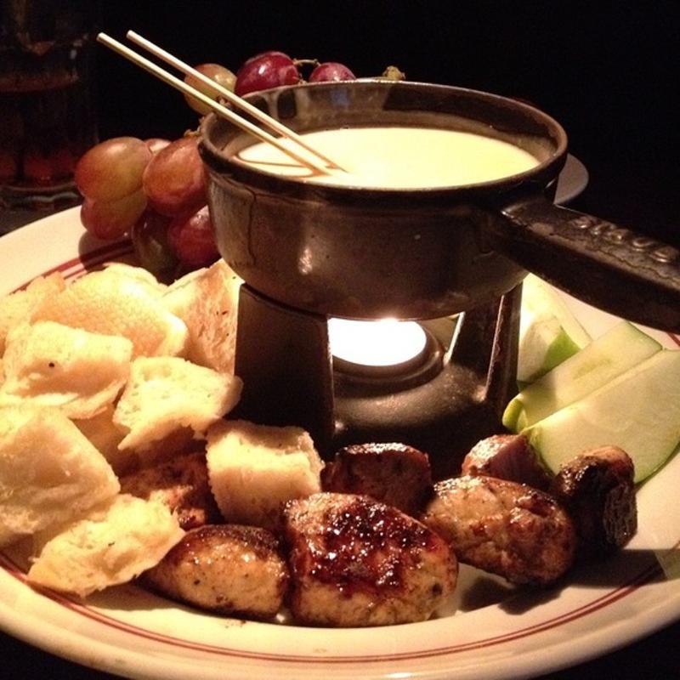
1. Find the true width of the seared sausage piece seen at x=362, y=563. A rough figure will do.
38 mm
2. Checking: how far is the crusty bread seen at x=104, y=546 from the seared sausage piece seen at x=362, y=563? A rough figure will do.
76 mm
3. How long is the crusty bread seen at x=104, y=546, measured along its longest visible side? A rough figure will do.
47 mm
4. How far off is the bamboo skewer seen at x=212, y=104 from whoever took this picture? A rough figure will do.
473 mm
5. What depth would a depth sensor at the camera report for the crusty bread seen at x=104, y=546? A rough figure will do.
423 mm
